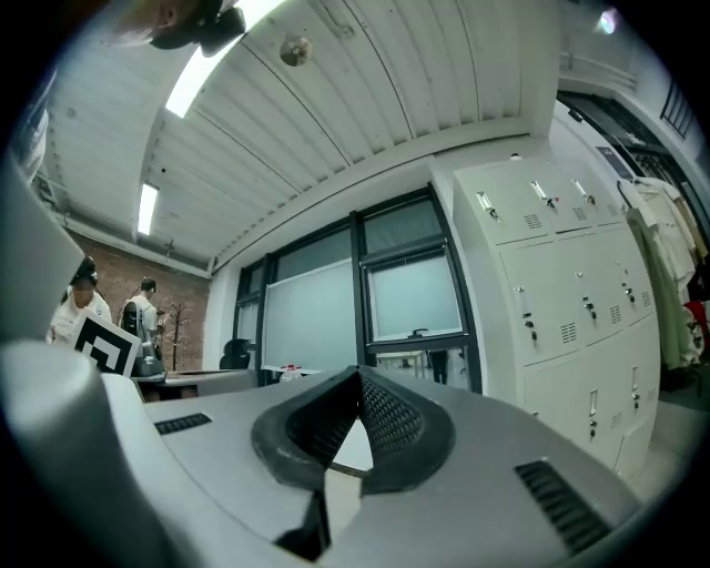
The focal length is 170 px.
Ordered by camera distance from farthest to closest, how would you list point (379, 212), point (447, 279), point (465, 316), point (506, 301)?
1. point (379, 212)
2. point (447, 279)
3. point (465, 316)
4. point (506, 301)

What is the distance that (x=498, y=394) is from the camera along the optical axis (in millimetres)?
522

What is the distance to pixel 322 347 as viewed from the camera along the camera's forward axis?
168.2 cm

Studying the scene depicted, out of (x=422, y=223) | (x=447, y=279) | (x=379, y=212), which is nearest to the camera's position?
(x=447, y=279)

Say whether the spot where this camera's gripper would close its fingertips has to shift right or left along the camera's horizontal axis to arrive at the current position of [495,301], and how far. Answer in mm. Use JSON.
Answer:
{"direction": "right", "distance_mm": 549}

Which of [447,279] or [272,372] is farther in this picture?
[272,372]

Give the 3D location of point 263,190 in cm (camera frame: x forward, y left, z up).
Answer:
(173.6, 115.7, 115.7)

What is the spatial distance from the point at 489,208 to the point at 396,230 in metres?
1.220

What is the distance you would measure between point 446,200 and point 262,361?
2.798 meters

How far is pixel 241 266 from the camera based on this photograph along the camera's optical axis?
2874 mm

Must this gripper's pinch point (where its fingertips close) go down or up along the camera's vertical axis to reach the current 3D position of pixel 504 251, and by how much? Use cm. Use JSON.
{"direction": "up", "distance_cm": 17.6}

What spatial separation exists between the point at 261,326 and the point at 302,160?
2.192 meters

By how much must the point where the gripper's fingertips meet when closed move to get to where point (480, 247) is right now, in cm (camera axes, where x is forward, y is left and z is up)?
(51.1, -53.4, 21.1)

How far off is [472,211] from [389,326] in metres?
1.103

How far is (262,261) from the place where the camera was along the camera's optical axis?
2.713 m

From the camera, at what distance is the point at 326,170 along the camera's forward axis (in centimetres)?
163.9

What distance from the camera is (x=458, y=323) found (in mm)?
1191

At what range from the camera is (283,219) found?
200.6 centimetres

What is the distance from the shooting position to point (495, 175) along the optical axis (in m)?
0.567

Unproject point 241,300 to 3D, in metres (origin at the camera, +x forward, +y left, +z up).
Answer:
(2.593, 2.048, -0.271)

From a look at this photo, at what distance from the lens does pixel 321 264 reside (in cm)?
209.4

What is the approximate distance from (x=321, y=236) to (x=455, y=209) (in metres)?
1.704

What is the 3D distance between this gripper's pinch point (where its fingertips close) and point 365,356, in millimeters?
1384

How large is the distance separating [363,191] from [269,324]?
211.3 centimetres

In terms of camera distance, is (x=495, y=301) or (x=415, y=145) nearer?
(x=495, y=301)

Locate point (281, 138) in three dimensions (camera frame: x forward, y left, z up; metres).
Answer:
(1.210, 0.730, 1.396)

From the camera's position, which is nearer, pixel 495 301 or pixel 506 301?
pixel 506 301
